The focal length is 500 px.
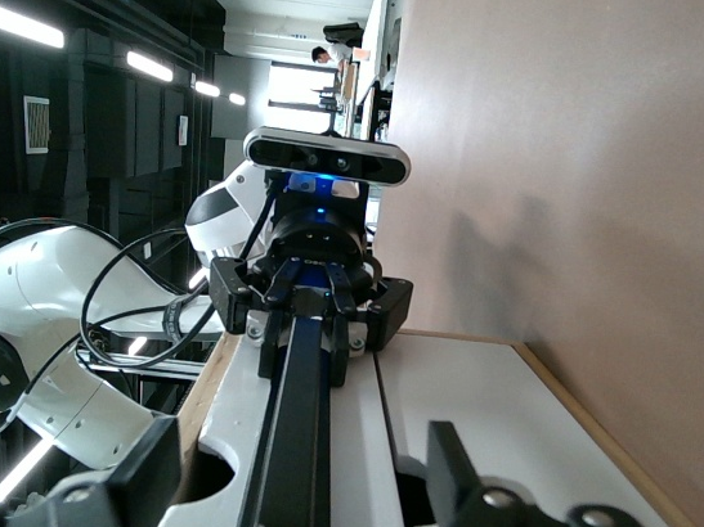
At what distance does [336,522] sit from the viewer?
0.17m

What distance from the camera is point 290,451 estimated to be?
14.4cm

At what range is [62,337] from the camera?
0.61 m

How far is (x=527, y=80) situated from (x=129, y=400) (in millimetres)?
691

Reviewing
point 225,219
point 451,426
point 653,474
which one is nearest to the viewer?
point 451,426

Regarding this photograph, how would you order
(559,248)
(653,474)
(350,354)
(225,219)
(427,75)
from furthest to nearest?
(427,75)
(225,219)
(559,248)
(350,354)
(653,474)

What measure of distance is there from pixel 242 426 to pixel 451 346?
15.4 centimetres

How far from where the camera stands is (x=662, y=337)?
220mm

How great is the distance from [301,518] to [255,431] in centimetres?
9.0

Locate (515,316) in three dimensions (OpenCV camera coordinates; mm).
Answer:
(123, 40, 377)

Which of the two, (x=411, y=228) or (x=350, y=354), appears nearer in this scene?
(x=350, y=354)

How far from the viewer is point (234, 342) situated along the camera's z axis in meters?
0.30

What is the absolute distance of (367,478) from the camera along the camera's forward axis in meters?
0.19

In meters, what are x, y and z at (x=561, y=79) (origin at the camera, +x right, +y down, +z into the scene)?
(0.142, -0.125, 0.337)

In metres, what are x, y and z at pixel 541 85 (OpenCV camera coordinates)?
(0.140, -0.132, 0.369)

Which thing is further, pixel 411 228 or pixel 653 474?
pixel 411 228

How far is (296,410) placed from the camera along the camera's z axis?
0.17 m

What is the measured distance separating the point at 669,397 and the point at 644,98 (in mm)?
143

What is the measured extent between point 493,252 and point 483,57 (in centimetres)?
22.4

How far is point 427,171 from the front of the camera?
74.3 cm

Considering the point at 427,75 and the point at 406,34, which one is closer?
the point at 427,75

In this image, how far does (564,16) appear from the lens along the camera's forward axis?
341mm

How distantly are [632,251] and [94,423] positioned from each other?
693 millimetres
